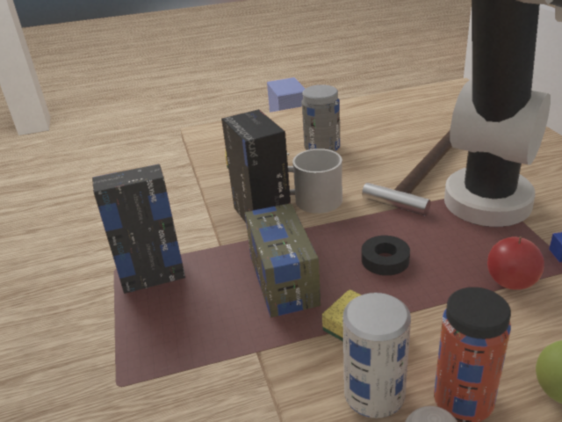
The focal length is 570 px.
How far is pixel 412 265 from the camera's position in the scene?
0.79 metres

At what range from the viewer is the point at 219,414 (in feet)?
4.63

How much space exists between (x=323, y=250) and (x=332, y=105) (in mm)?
316

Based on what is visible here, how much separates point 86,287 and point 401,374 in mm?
1498

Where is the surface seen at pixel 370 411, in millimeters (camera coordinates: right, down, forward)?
(92, 207, 580)

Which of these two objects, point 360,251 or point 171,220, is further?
point 360,251

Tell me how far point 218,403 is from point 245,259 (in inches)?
29.35

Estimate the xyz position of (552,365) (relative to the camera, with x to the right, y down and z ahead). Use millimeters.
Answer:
(277, 157, 562)

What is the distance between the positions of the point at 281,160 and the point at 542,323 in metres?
0.41

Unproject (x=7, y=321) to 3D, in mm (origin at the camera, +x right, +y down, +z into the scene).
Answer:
(-822, 332, 1757)

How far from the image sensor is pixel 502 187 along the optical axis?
83.8 centimetres

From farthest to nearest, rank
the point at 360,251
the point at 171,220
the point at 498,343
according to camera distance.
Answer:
the point at 360,251
the point at 171,220
the point at 498,343

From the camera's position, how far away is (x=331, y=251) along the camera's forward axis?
0.83m

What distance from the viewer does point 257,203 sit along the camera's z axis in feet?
2.77

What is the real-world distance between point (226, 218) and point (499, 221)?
0.43m

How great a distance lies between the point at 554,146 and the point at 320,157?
1.529 ft

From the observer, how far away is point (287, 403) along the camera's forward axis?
61.4 cm

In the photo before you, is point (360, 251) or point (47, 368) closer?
point (360, 251)

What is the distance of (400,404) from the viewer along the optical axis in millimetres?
590

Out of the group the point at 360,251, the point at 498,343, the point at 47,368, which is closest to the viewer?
the point at 498,343

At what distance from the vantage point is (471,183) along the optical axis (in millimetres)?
860

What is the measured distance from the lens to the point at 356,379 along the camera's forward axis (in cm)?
56.3
